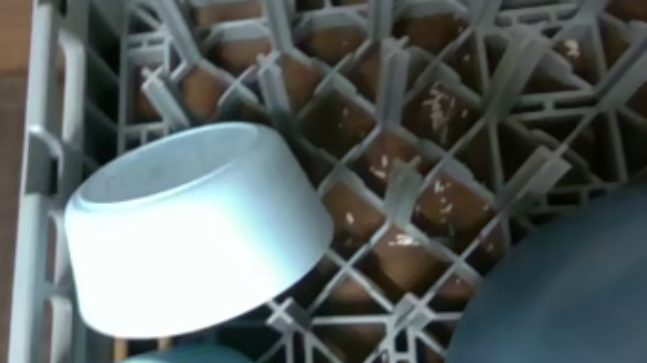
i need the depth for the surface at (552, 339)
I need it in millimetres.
Approx. 225 mm

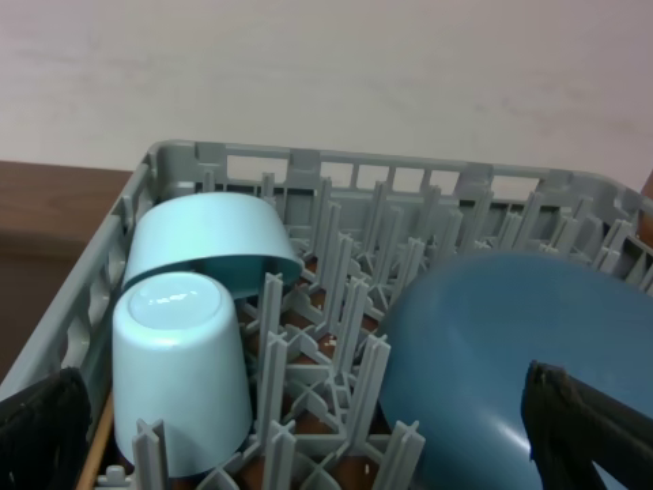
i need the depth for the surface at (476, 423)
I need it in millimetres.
Approx. 206 mm

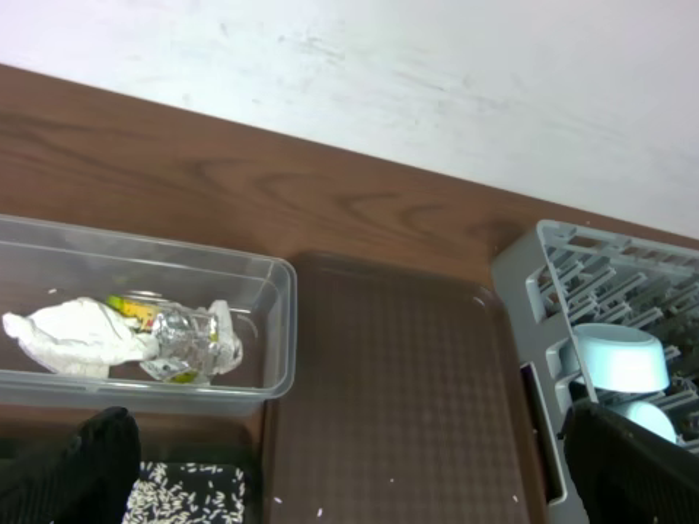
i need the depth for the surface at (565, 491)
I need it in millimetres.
Approx. 481 mm

